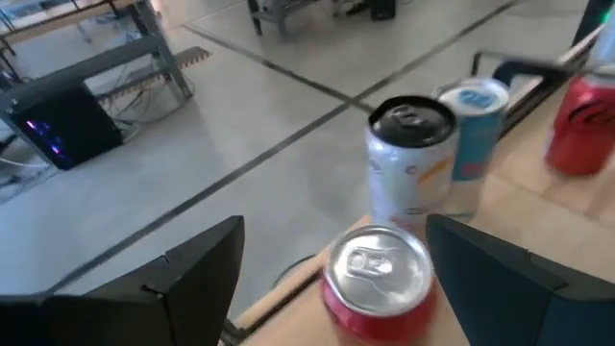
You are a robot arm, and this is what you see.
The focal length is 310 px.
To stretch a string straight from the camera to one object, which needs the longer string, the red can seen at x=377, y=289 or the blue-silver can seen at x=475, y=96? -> the blue-silver can
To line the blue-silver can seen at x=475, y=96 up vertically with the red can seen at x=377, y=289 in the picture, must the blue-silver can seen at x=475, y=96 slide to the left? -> yes
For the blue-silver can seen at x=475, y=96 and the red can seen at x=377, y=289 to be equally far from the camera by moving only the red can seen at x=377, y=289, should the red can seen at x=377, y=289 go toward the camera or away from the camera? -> away from the camera
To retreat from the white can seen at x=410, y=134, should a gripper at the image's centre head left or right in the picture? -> left
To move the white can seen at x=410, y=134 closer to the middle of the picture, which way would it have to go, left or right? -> left
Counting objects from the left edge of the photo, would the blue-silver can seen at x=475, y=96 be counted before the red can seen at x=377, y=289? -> no
